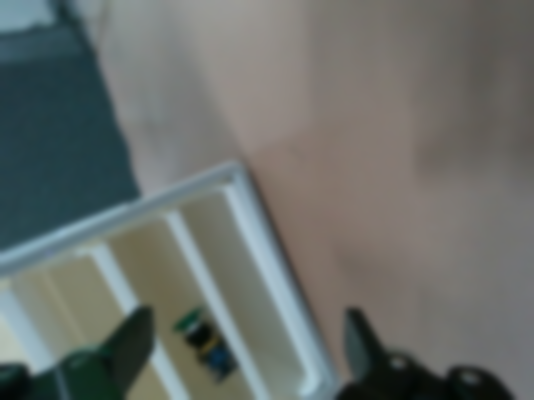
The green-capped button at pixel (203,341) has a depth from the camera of 35.9 cm.
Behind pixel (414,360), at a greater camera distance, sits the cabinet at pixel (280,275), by 24.2 cm.
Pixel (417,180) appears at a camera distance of 19.7 cm.
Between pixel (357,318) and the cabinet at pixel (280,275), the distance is 21.4 cm.
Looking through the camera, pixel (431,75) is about 16.7 cm away.
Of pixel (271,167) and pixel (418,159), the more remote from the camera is pixel (271,167).
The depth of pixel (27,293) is 23.9 cm.
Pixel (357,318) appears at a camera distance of 13.7 cm.
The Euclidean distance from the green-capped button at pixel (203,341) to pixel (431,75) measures 33.3 cm.
